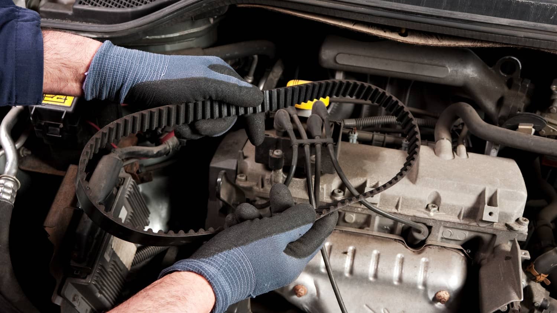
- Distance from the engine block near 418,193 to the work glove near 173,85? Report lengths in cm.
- Measured in 3D, the distance from the work glove near 173,85 to the engine block near 418,193 is 34.4 centimetres.
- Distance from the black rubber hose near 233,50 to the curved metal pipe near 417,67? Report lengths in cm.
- Measured in 3D, the distance from the curved metal pipe near 417,67 to the black rubber hose near 233,50 is 28.6 centimetres.
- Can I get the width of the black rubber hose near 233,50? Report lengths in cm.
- The black rubber hose near 233,50 is roughly 2.5 centimetres across.
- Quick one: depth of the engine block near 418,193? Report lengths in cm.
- From the viewpoint of this photo, the engine block near 418,193 is 75.8 centimetres away.
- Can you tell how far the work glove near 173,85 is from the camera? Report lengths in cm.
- The work glove near 173,85 appears at a camera distance of 68.7 centimetres.
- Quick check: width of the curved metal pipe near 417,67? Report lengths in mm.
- The physical width of the curved metal pipe near 417,67 comes out to 50 millimetres.
